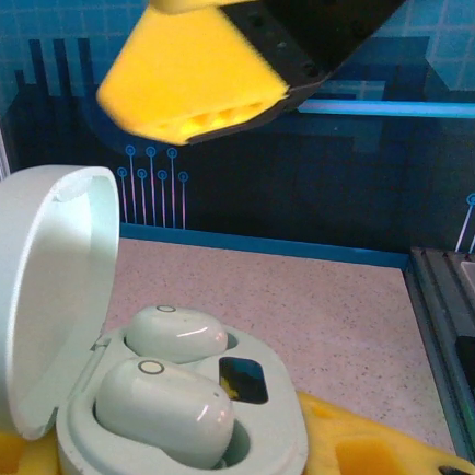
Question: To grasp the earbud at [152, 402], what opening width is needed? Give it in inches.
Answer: 0.5

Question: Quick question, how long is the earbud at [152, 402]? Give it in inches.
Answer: 0.8

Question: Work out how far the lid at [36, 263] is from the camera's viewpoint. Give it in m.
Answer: 0.071

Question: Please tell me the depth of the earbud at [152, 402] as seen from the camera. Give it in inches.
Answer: 2.3

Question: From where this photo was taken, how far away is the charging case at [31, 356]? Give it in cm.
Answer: 6.8

